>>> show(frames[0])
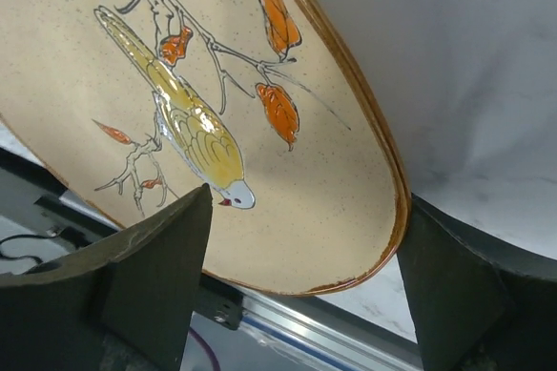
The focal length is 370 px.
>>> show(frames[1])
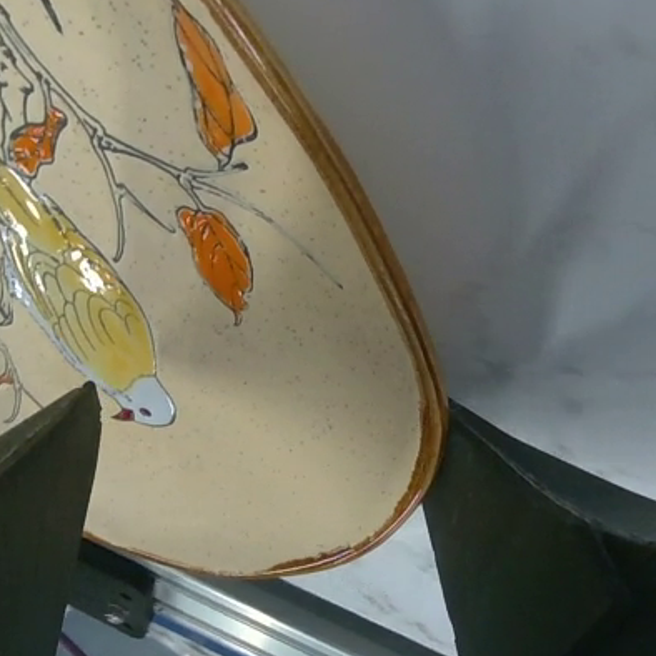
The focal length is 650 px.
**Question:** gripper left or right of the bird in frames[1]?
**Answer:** right

